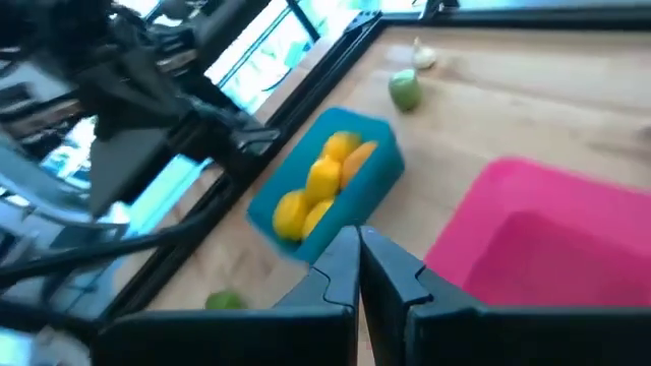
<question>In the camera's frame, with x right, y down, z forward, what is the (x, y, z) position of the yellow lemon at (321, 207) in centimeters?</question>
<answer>[-1.2, 2.8, 37.8]</answer>
